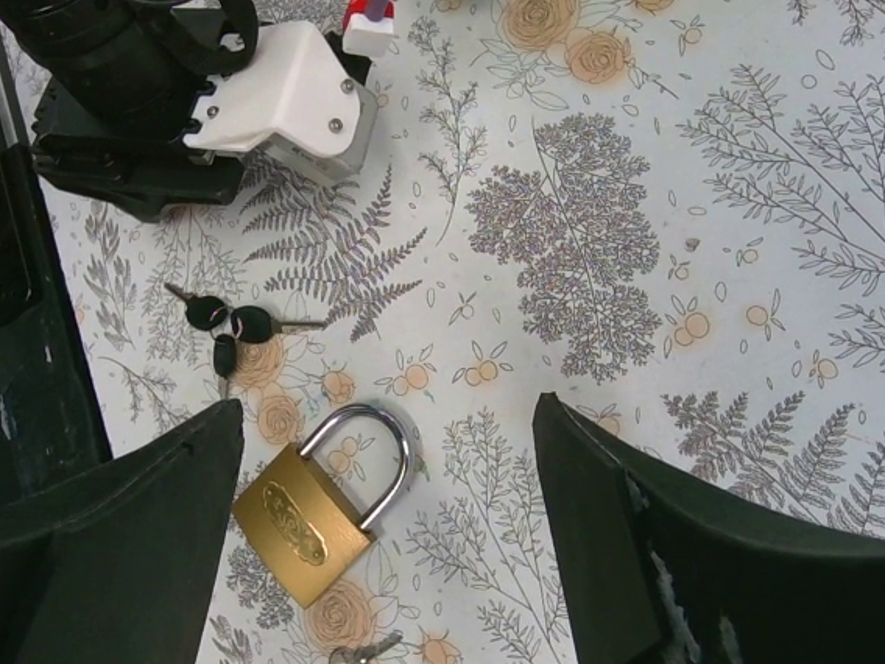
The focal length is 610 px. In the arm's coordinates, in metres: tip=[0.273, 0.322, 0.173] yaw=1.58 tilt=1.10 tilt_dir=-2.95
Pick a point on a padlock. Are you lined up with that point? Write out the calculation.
Padlock: at (298, 521)
Going straight down, the gripper lands at: (503, 433)
Gap right in the picture ≈ -0.100 m
Gap up in the picture ≈ -0.042 m
Picture right, in the arm's axes = (cos(yaw), sin(yaw)) = (cos(1.58), sin(1.58)) = (-0.009, 1.000)
Picture up, in the arm's axes = (-sin(yaw), cos(yaw)) = (-1.000, -0.009)
Move = gap right · picture right + gap up · picture up = -0.100 · (-0.009, 1.000) + (-0.042) · (-1.000, -0.009) = (0.043, -0.100) m
Goal = tip + move = (0.273, 0.322) + (0.043, -0.100) = (0.316, 0.222) m
Distance to move = √(0.043² + (-0.100)²) = 0.109 m
Lined up (within 0.02 m)? 0.109 ≥ 0.02, so no
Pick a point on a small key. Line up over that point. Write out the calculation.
Small key: at (204, 310)
Going straight down, the gripper lands at: (503, 433)
Gap right in the picture ≈ -0.167 m
Gap up in the picture ≈ 0.071 m
Picture right, in the arm's axes = (cos(yaw), sin(yaw)) = (cos(1.58), sin(1.58)) = (-0.009, 1.000)
Picture up, in the arm's axes = (-sin(yaw), cos(yaw)) = (-1.000, -0.009)
Move = gap right · picture right + gap up · picture up = -0.167 · (-0.009, 1.000) + 0.071 · (-1.000, -0.009) = (-0.069, -0.168) m
Goal = tip + move = (0.273, 0.322) + (-0.069, -0.168) = (0.204, 0.154) m
Distance to move = √((-0.069)² + (-0.168)²) = 0.182 m
Already lined up (within 0.02 m)? 0.182 ≥ 0.02, so no
